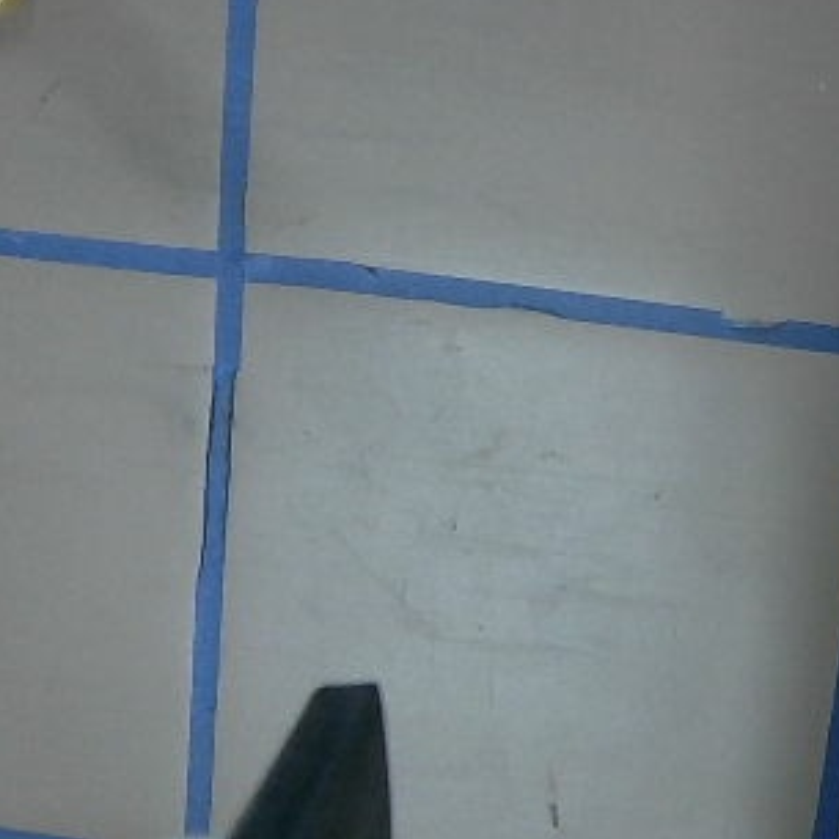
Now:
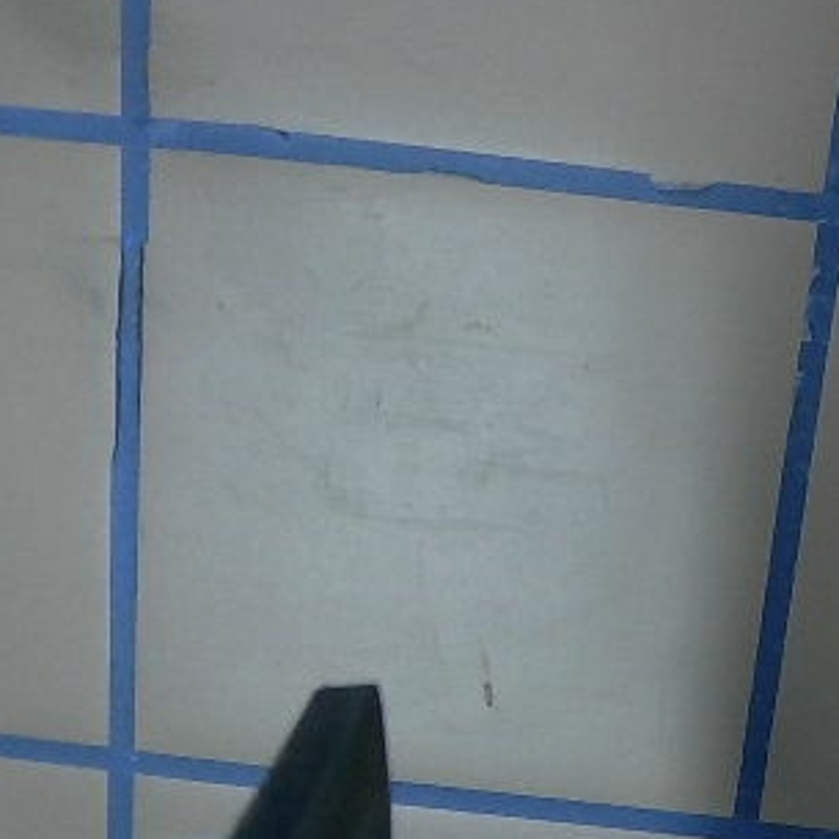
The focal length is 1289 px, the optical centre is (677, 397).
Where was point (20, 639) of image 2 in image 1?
[103, 748]
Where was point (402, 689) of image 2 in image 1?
[470, 807]
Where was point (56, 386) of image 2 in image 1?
[147, 506]
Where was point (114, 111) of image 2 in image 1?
[212, 246]
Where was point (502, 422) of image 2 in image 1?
[573, 548]
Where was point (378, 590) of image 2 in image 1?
[449, 709]
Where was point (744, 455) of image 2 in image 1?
[810, 586]
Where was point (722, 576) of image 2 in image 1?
[787, 704]
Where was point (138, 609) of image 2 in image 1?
[217, 722]
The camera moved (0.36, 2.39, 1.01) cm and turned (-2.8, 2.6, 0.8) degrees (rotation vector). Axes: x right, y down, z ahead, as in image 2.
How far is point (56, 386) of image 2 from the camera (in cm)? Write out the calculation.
Match in image 1: (147, 506)
Lens distortion: small
With the camera's turn undone = (147, 506) rotated by (2.8, -2.6, -0.8) degrees = (80, 452)
Disparity in y = 452 - 386 = 66 px
Pixels from centre = 452 - 397 = 55 px
Depth = (focal length × move down - pixels from centre × move ahead) / disparity = (1289 × 2.39 - 55 × 1.01) / 66 = (3080.71 - 55.55) / 66 = 3025.16 / 66 = 45.8 cm
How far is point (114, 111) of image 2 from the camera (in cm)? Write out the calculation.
Match in image 1: (212, 246)
Lens distortion: small
With the camera's turn undone = (212, 246) rotated by (2.8, -2.6, -0.8) degrees = (139, 186)
Disparity in y = 186 - 111 = 75 px
Pixels from centre = 186 - 397 = -211 px
Depth = (focal length × move down - pixels from centre × move ahead) / disparity = (1289 × 2.39 - (-211) × 1.01) / 75 = (3080.71 - (-213.11)) / 75 = 3293.82 / 75 = 43.9 cm
